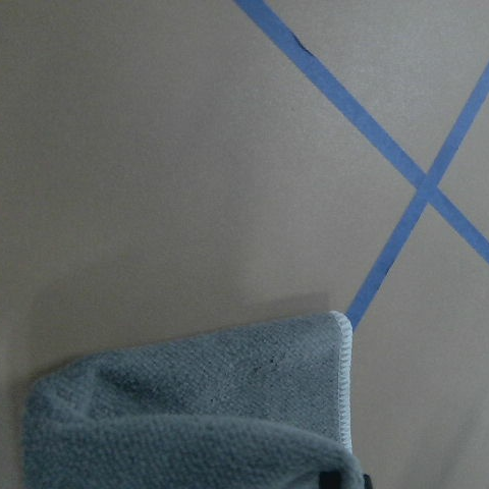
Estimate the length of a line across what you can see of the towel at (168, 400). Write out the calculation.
True span ≈ 13.0 cm
Opposite edges: (28, 400), (349, 400)
Span in pixels = 349 - 28 = 321 px
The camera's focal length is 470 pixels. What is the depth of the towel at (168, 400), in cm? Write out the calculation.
Distance = focal length × true span / span in pixels = 470 × 13.0 / 321 = 19.0 cm
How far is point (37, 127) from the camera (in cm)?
16.3
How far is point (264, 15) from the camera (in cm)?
20.1
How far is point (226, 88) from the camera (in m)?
0.195
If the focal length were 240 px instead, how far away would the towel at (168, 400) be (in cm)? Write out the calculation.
Distance = focal length × true span / span in pixels = 240 × 13.0 / 321 = 9.7 cm
